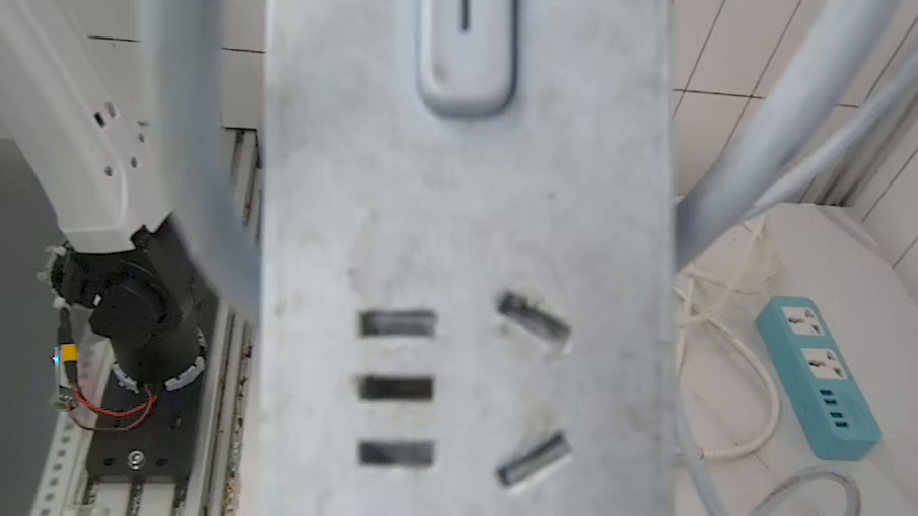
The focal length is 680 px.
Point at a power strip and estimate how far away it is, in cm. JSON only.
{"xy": [813, 373], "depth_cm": 61.8}
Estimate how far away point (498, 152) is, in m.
0.08
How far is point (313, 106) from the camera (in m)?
0.08
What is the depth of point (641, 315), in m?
0.08
